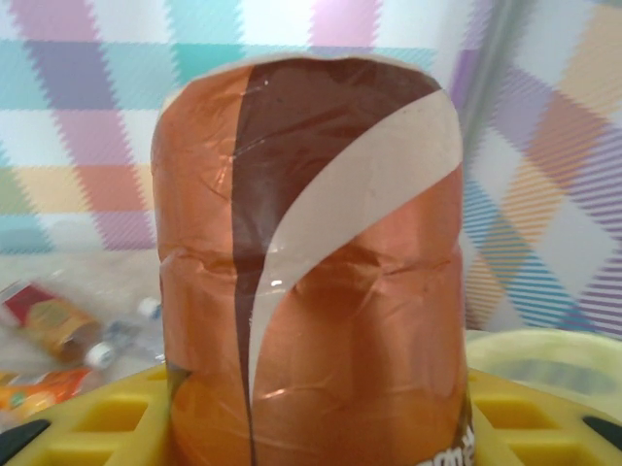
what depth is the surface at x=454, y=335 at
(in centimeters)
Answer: 6.0 cm
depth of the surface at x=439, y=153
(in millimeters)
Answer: 61 mm
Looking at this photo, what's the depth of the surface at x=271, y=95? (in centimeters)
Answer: 5.6 cm
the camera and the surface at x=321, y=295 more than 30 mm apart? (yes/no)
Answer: yes
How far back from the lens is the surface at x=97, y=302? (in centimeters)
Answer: 53.2 cm
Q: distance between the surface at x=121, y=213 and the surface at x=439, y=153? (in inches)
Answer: 26.3 in
